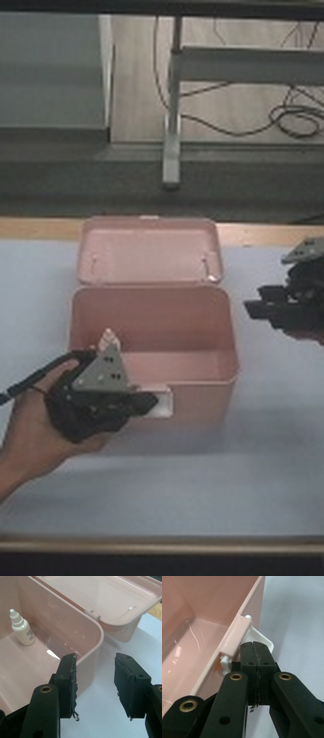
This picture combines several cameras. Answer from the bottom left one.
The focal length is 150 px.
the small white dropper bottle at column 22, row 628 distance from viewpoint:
26.9 cm
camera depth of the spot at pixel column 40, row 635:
32.2 cm
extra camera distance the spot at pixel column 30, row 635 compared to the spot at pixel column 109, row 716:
5.6 cm
